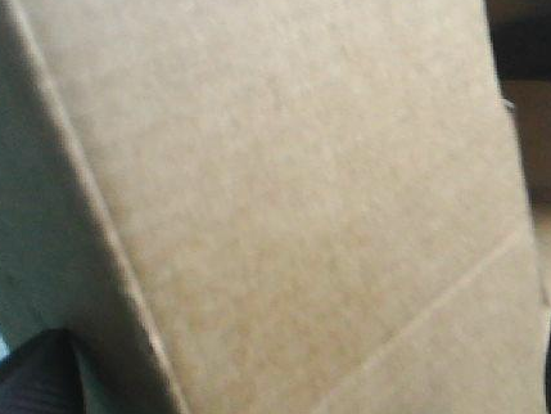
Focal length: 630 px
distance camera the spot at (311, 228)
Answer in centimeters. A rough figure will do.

12

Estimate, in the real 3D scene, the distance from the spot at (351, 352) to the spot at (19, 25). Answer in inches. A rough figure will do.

3

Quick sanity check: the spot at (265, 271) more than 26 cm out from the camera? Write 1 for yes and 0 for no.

0

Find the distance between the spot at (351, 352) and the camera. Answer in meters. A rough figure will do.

0.13

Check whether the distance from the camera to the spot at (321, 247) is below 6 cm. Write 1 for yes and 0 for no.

0

